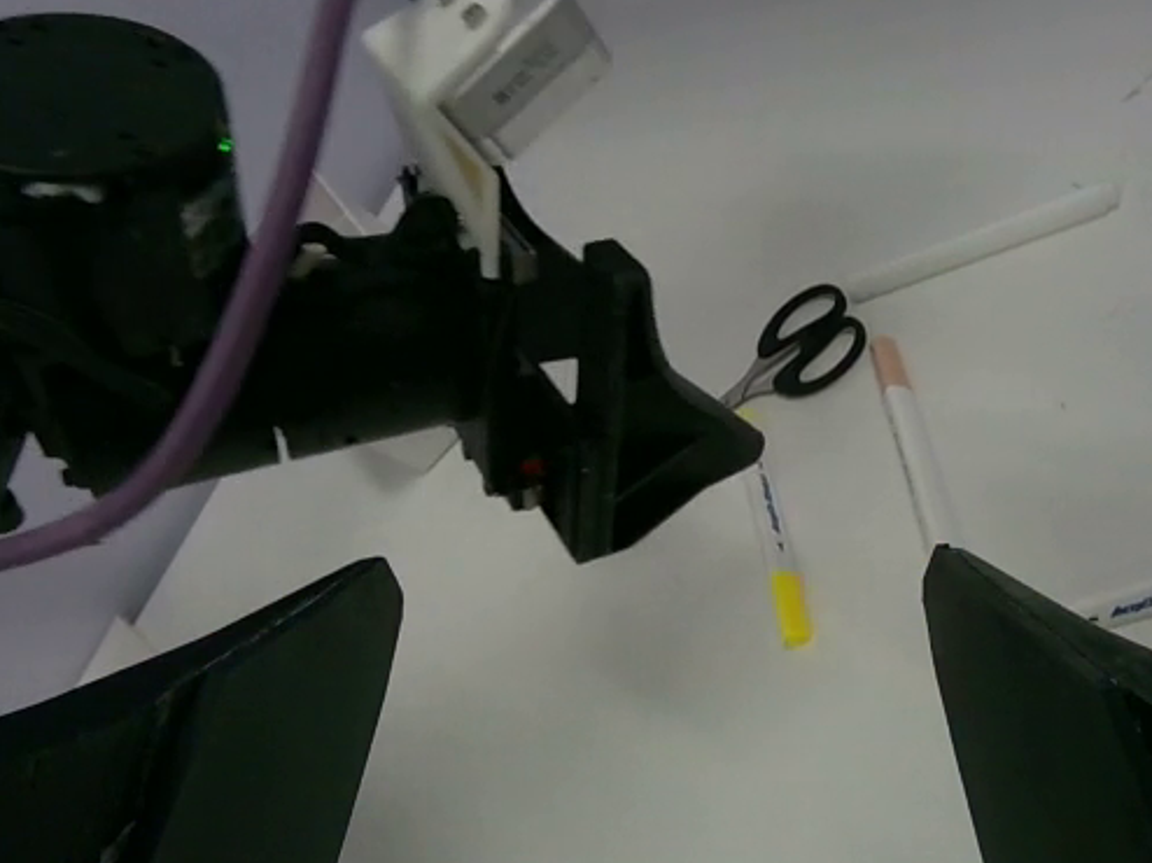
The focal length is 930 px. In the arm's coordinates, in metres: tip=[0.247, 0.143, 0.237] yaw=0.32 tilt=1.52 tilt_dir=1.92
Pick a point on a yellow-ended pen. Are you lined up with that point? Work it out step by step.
Yellow-ended pen: pixel (789, 598)
Where the gripper would land, going straight down: (1059, 836)
Offset right in the picture: about -0.084 m
Offset up in the picture: about 0.106 m
Picture right, in the arm's axes = (cos(yaw), sin(yaw)) = (cos(0.32), sin(0.32)) = (0.949, 0.315)
Picture up, in the arm's axes = (-sin(yaw), cos(yaw)) = (-0.315, 0.949)
Move = offset right * picture right + offset up * picture up = -0.084 * (0.949, 0.315) + 0.106 * (-0.315, 0.949) = (-0.113, 0.074) m
New position = tip + move = (0.247, 0.143) + (-0.113, 0.074) = (0.134, 0.217) m
Length of the move = sqrt((-0.113)^2 + 0.074^2) = 0.135 m
Lined up (within 0.02 m)? 0.135 >= 0.02, so no
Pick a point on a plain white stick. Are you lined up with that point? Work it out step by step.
Plain white stick: pixel (1085, 206)
Where the gripper would land, going straight down: (1059, 836)
Offset right in the picture: about 0.074 m
Offset up in the picture: about 0.236 m
Picture right, in the arm's axes = (cos(yaw), sin(yaw)) = (cos(0.32), sin(0.32)) = (0.949, 0.315)
Picture up, in the arm's axes = (-sin(yaw), cos(yaw)) = (-0.315, 0.949)
Move = offset right * picture right + offset up * picture up = 0.074 * (0.949, 0.315) + 0.236 * (-0.315, 0.949) = (-0.004, 0.247) m
New position = tip + move = (0.247, 0.143) + (-0.004, 0.247) = (0.243, 0.390) m
Length of the move = sqrt((-0.004)^2 + 0.247^2) = 0.247 m
Lined up (within 0.02 m)? 0.247 >= 0.02, so no
